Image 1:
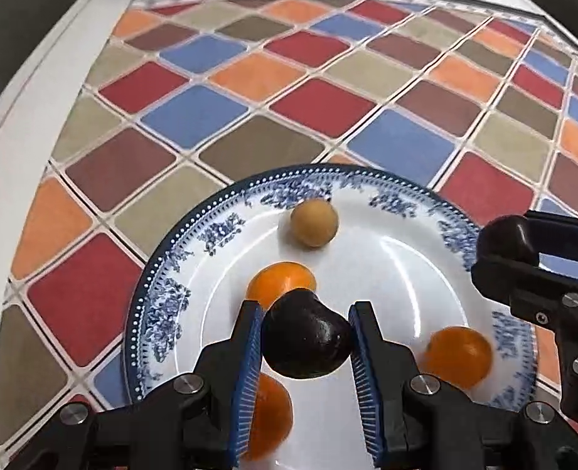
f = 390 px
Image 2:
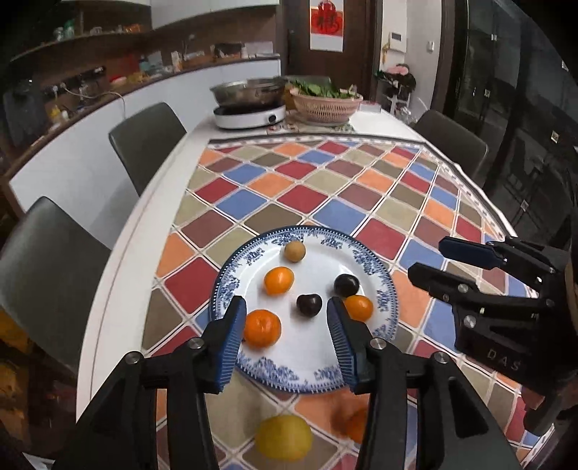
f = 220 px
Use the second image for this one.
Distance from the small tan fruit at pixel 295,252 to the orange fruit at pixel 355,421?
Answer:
0.206 m
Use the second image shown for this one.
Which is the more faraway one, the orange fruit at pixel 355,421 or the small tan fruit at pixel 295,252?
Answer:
the small tan fruit
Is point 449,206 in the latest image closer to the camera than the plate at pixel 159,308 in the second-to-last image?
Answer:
no
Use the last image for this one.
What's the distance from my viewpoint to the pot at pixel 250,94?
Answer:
0.543 m
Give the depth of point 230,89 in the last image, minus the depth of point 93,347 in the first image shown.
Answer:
0.359 m
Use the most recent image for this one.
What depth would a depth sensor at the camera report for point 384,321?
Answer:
0.222 m
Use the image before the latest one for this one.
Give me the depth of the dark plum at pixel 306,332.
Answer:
0.107 m
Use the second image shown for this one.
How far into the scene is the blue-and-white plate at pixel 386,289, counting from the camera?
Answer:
0.248 m
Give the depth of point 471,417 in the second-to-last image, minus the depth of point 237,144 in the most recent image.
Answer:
-0.491 m
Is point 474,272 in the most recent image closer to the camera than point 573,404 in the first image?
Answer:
no
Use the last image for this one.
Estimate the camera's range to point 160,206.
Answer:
0.387 m
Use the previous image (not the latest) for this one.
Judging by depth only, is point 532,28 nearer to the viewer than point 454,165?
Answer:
no
